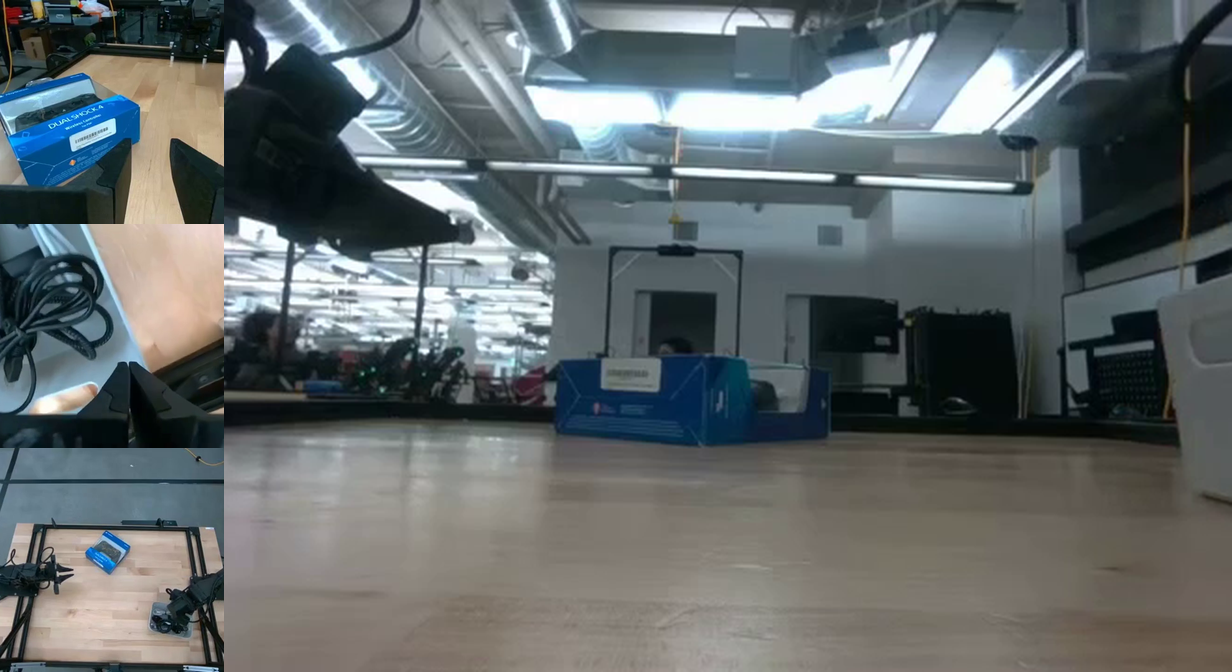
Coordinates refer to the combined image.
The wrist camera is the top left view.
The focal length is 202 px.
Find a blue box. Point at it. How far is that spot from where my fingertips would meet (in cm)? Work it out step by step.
Where the fingertips would meet: pixel (150, 149), depth ≈ 11.0 cm
Blue box: pixel (68, 134), depth ≈ 24.1 cm
Forward = object depth − fingertip depth = 24.1 − 11.0 = 13.1 cm
Right of the fingertips ≈ -8.7 cm
Down from the fingertips ≈ 0.6 cm
Total distance = √(forward² + right² + down²) = √(13.1² + (-8.7)² + 0.6²) = 15.7 cm
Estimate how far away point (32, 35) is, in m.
3.37
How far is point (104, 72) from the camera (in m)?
0.61
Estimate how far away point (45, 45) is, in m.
3.34
